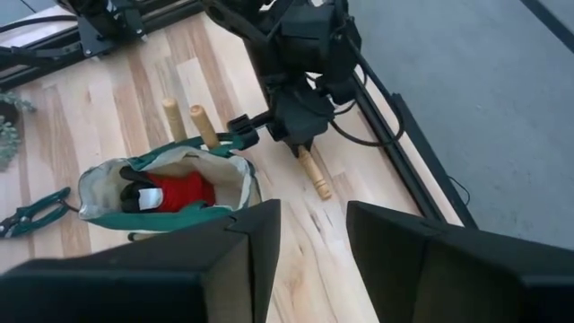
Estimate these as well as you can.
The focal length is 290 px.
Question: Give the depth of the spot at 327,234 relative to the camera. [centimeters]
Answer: 43.1

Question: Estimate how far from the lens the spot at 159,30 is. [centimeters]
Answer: 58.9

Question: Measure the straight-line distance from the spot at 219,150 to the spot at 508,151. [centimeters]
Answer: 140.6

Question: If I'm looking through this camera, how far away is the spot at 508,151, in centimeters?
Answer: 128.8

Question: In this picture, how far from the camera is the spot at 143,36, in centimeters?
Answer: 57.3

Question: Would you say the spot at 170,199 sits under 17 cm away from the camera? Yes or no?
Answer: no

